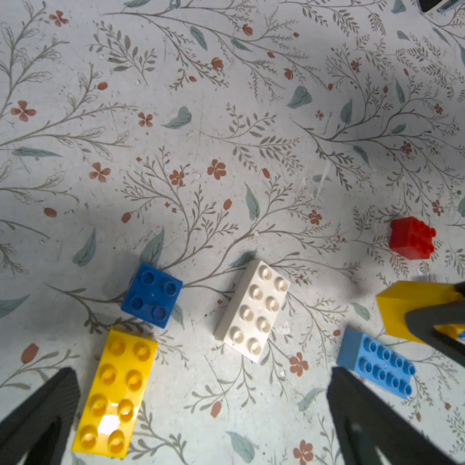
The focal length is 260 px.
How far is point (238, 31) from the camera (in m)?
0.248
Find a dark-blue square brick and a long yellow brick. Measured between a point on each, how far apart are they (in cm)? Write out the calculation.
Dark-blue square brick: pixel (150, 294), depth ≈ 17.2 cm
Long yellow brick: pixel (115, 393), depth ≈ 16.0 cm
Gap in the image plane ≈ 5.8 cm
Depth gap = 17.2 - 16.0 = 1.2 cm
Straight-line distance = √(gap in the image plane² + depth gap²) = √(5.8² + 1.2²) = 5.9 cm
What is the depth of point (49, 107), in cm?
18.6
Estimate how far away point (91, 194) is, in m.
0.187
